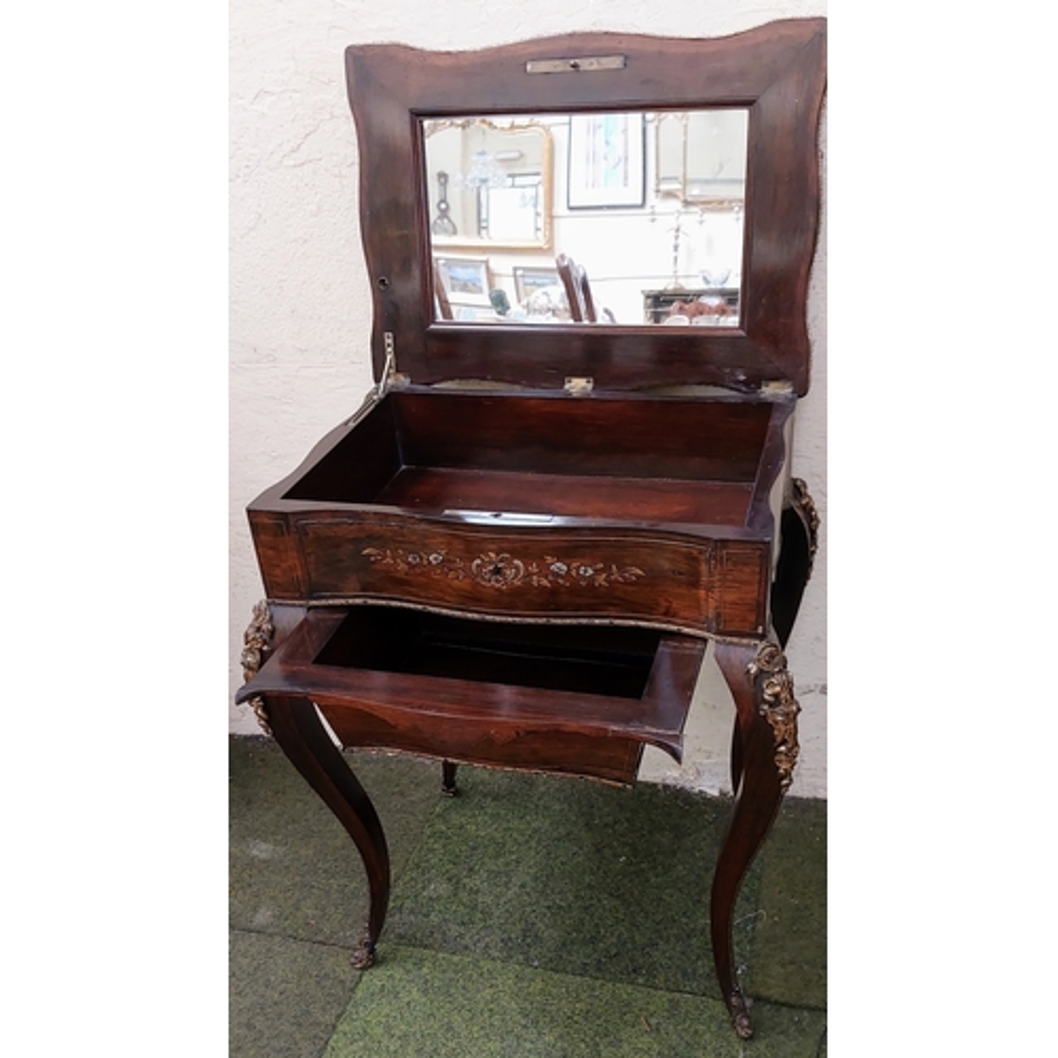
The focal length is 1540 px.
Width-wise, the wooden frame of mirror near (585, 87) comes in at 0.6 m.
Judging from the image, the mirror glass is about 0.4 m long.
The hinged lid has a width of 0.6 m.
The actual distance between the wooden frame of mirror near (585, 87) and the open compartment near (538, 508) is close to 0.5 m.
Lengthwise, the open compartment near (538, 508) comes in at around 0.6 m.
